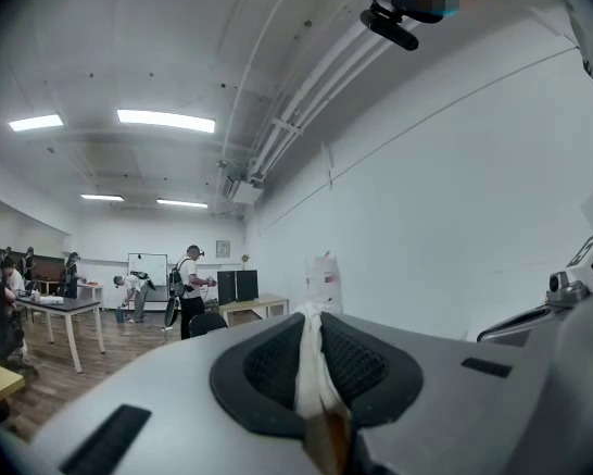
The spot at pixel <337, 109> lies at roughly 1.7 metres from the camera.
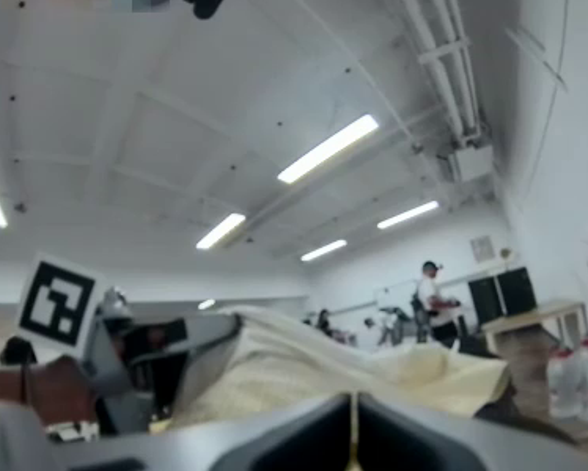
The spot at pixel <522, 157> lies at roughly 1.8 metres from the camera.
